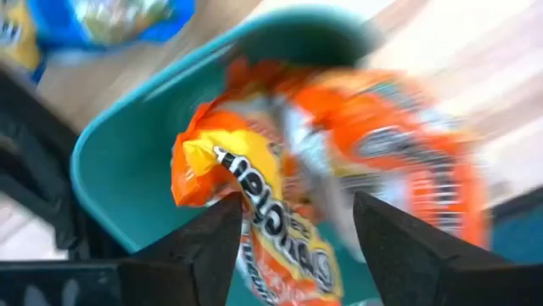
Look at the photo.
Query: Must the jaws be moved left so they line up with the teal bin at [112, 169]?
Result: yes
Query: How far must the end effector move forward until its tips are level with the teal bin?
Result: 1.5 inches
